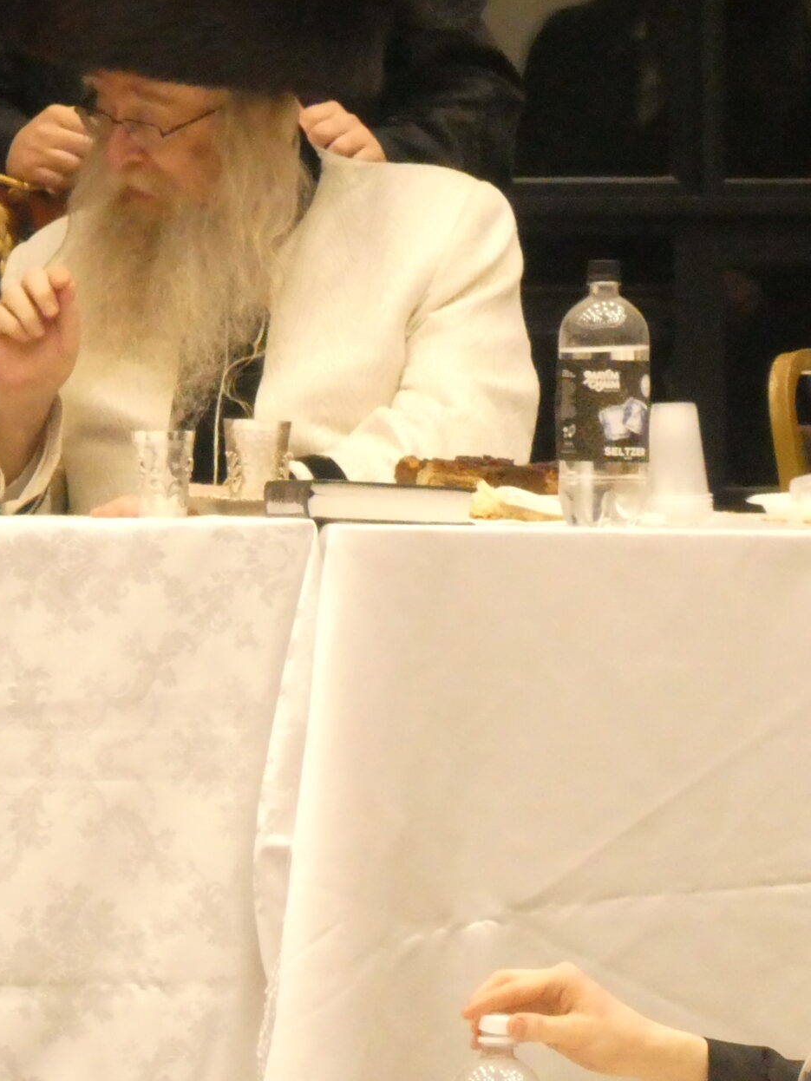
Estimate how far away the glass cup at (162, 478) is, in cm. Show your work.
Opposite edges: (162, 430), (162, 517)
Physical size ≈ 8.3 cm
Size in pixels = 517 - 430 = 87 px
Focal length ≈ 12820 px
Distance from the camera = focal length · physical size / size in pixels = 12820 · 8.3 / 87 = 1223.1 cm
